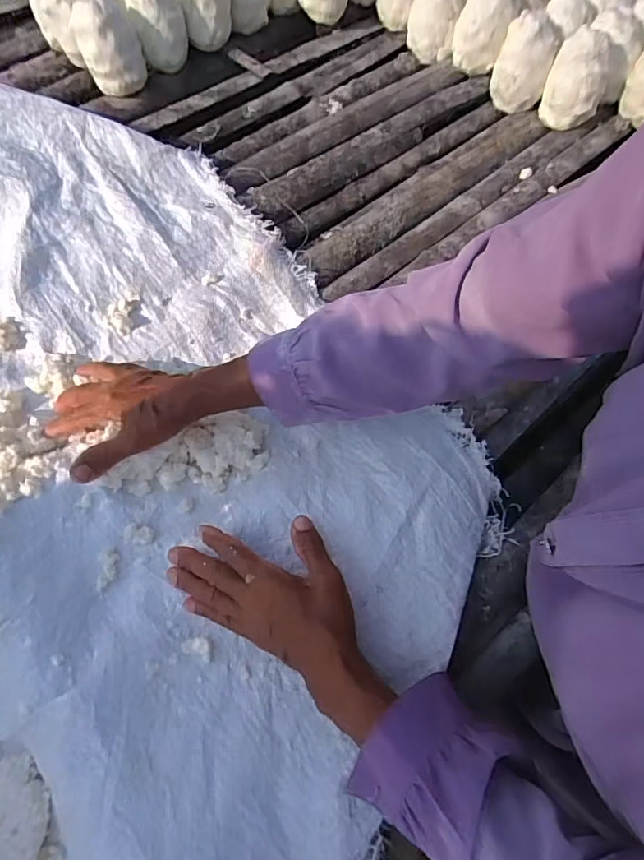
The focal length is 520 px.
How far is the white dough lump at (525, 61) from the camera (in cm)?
75.7
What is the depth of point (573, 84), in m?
0.703
